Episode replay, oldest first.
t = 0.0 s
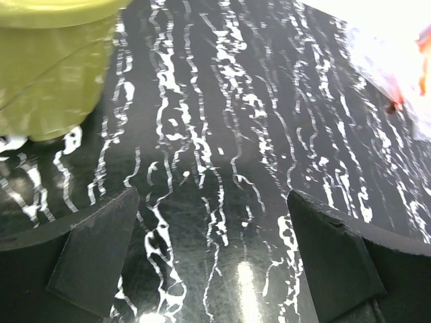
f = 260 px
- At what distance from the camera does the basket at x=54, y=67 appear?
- Looks like 164 millimeters.
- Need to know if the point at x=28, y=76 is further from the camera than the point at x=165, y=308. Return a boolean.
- False
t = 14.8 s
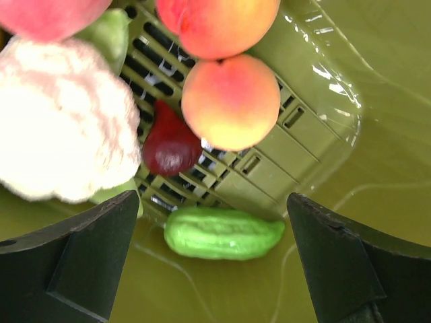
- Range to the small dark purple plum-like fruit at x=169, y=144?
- Roughly 209 millimeters from the viewpoint.
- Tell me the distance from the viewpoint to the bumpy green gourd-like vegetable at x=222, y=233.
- 254 millimeters.
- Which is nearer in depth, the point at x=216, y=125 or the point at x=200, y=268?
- The point at x=216, y=125, I think.
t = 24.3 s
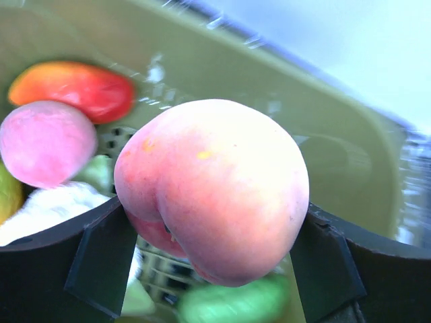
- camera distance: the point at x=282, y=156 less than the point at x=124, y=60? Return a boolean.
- True
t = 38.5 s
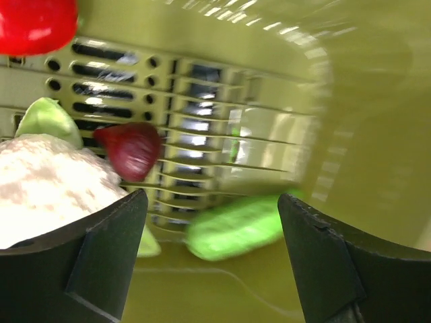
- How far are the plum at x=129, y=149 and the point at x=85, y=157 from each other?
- roughly 34 millimeters
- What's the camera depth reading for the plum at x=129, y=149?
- Approximately 209 millimeters.
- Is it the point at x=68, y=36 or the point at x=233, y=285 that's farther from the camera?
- I think the point at x=233, y=285.
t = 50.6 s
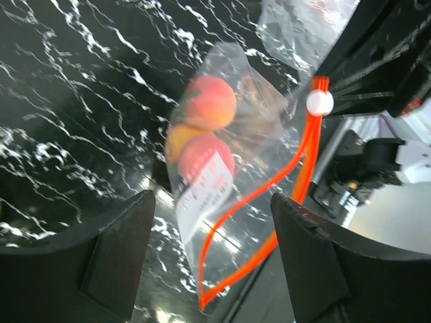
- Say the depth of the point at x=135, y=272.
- 118 millimeters, roughly.
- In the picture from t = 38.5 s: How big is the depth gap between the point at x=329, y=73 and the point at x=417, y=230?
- About 99 millimeters further away.
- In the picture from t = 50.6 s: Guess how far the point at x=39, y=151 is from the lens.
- Close to 389 millimeters.
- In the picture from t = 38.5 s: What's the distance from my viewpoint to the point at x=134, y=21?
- Roughly 217 millimeters from the viewpoint.
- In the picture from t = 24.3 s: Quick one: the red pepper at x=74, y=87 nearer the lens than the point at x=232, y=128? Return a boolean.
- False
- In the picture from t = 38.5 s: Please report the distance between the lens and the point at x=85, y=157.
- Roughly 204 millimeters.
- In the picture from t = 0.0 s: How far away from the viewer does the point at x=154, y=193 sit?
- Maybe 276 millimeters.
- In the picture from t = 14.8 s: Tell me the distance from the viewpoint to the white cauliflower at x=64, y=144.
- It's roughly 164 millimeters from the lens.
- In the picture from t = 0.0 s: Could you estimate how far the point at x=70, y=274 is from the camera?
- Approximately 81 millimeters.
